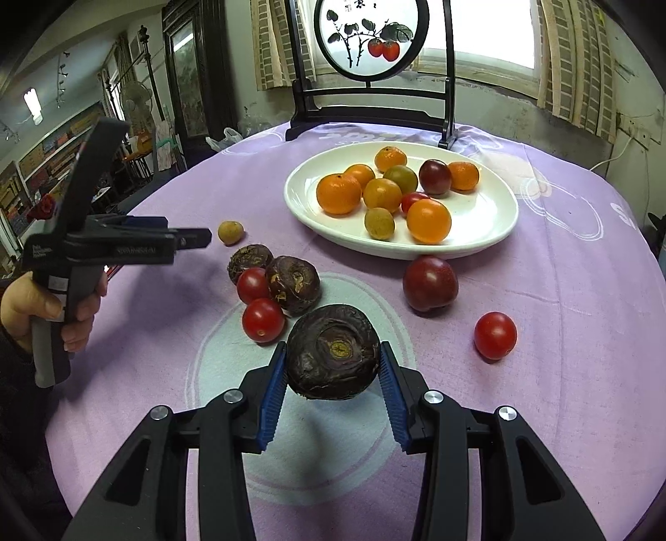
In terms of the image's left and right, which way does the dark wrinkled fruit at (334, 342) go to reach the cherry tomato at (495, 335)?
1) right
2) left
1) right
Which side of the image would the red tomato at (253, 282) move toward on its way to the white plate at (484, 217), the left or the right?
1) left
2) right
2) right
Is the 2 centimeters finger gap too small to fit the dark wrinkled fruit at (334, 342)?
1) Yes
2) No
1) Yes
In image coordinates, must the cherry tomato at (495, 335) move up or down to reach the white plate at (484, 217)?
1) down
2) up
2) up
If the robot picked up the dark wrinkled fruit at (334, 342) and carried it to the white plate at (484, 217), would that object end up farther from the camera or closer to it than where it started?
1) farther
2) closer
1) farther
